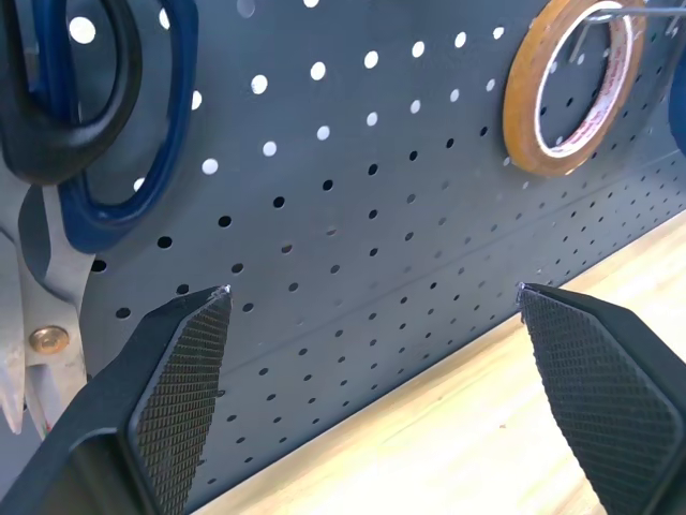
distance from camera to the blue scissors at pixel x=64, y=129 in cm? Answer in a sentence.
The picture puts the blue scissors at pixel x=64, y=129 at a depth of 9.6 cm.

how far away is the spot at x=550, y=68 from the blue scissors at pixel x=64, y=129
Report lengths in cm. Answer in a sentence.
The vector from the blue scissors at pixel x=64, y=129 to the spot at x=550, y=68 has a length of 22.6 cm.

Estimate the camera's range to the spot at x=543, y=212. Report lengths in cm. Answer in a sentence.
Relative to the camera, the spot at x=543, y=212 sits at a depth of 29.8 cm.

Looking at this photo, is the spot at x=550, y=68 or the spot at x=477, y=387 farther from where the picture was taken? Answer in a sentence.
Checking the spot at x=550, y=68 against the spot at x=477, y=387, the farther from the camera turns out to be the spot at x=477, y=387.

Estimate the distance between the camera and the spot at x=334, y=370. Report lengths in cm. Answer in a sentence.
The spot at x=334, y=370 has a depth from the camera of 26.0 cm.

I wonder if the spot at x=456, y=427 is further away from the camera than the spot at x=385, y=268. True or false?
true

At what distance from the camera does the spot at x=375, y=39 appear in cm? Answer in a sentence.
From the viewpoint of this photo, the spot at x=375, y=39 is 15.6 cm away.

What is the Euclidean distance between the spot at x=456, y=427 and the spot at x=477, y=387 in cm? Answer in a sentence.
Between the spot at x=456, y=427 and the spot at x=477, y=387, the distance is 3.7 cm.

